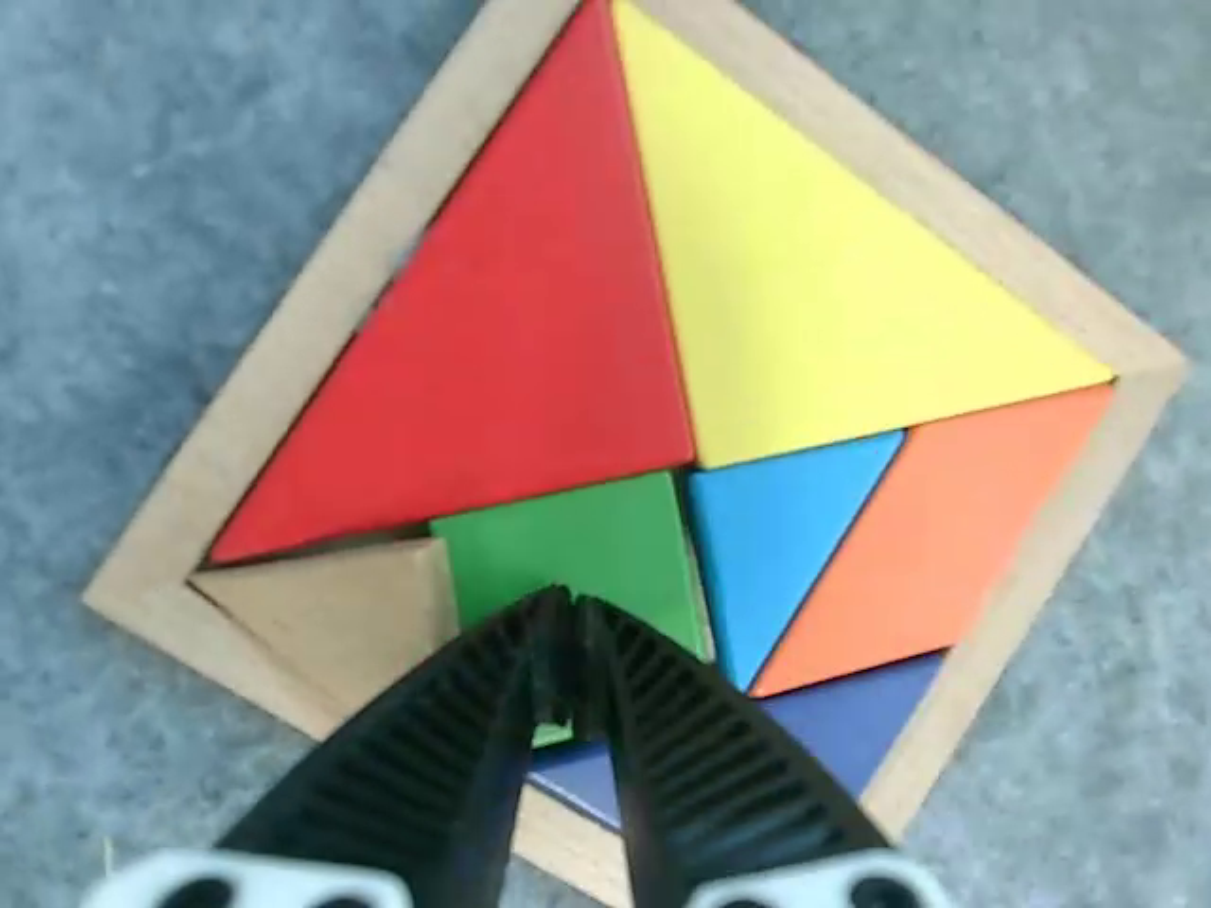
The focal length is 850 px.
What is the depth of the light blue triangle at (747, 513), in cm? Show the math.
Physical span ≈ 2.4 cm
Edges: (689, 477), (825, 563)
Span in the image = √((825 − 689)² + (563 − 477)²) = 161 px
Depth = focal length × physical span / span in the image = 850 × 2.4 / 161 = 12.7 cm
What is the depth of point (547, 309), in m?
0.119
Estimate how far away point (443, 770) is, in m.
0.089
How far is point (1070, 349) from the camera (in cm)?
13.5
